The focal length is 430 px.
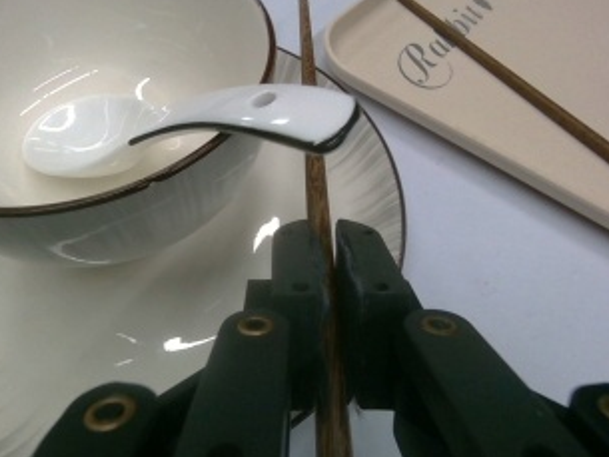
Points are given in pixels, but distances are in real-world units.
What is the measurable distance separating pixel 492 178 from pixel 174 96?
0.143 meters

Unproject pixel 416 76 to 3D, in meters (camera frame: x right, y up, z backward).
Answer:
(0.059, 0.080, -0.232)

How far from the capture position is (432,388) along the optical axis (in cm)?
6.2

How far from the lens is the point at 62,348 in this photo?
0.457 ft

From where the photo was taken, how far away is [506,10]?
271 mm

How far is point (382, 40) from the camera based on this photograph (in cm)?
24.6

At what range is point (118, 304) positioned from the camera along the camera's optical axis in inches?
5.86

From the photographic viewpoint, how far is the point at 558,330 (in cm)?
16.6

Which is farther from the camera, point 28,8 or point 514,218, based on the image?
point 514,218

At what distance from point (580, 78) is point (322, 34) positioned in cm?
14.3

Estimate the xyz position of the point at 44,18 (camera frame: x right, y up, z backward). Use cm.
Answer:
(-9.3, 7.5, -14.9)

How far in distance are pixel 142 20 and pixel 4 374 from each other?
13.0 centimetres

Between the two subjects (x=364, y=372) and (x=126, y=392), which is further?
(x=364, y=372)

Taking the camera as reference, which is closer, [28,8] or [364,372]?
[364,372]

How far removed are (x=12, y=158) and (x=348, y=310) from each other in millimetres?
134

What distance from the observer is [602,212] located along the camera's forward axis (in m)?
0.186

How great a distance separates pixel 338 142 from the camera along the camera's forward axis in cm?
8.6

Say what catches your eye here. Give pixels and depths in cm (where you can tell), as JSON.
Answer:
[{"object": "thin brown wooden chopstick", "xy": [316, 178]}, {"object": "white ceramic spoon", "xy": [188, 114], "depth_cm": 10.6}, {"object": "white brown-rimmed bowl", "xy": [44, 104], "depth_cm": 15.5}]
